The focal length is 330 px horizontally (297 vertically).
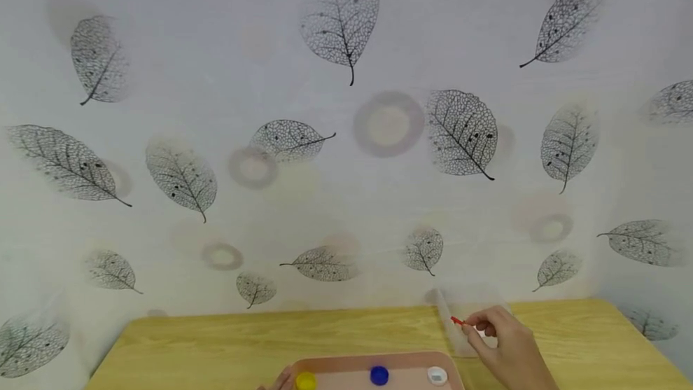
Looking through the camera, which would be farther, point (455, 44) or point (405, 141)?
point (405, 141)

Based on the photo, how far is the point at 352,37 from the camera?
16.21 inches

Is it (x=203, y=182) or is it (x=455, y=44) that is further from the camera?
(x=203, y=182)

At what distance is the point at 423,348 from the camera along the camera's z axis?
0.59 meters

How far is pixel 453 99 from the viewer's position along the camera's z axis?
18.18 inches

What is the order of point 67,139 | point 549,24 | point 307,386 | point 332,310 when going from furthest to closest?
1. point 332,310
2. point 307,386
3. point 67,139
4. point 549,24

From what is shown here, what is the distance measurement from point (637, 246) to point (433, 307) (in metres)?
0.39

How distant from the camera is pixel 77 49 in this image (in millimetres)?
397

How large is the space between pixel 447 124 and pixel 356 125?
13.0 centimetres

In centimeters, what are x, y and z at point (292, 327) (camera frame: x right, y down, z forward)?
(-10.8, 29.3, 64.6)

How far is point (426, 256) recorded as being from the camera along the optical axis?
2.019 feet

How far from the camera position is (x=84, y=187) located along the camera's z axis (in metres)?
0.51

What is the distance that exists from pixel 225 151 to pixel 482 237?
460 millimetres

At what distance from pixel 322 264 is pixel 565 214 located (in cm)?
42.8

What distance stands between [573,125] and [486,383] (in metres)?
0.46

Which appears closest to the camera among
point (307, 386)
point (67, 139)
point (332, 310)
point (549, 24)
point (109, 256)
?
point (549, 24)

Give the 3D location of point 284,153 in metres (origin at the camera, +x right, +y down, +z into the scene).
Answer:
(-0.091, -0.066, 0.481)

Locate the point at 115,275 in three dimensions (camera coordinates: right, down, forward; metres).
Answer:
(-0.443, 0.171, 0.607)

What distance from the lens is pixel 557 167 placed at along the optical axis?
0.53 m

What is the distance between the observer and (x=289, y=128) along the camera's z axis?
46.2 centimetres

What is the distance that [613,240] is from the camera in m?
0.63

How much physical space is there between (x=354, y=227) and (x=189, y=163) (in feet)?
0.92

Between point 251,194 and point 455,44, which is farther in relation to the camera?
point 251,194
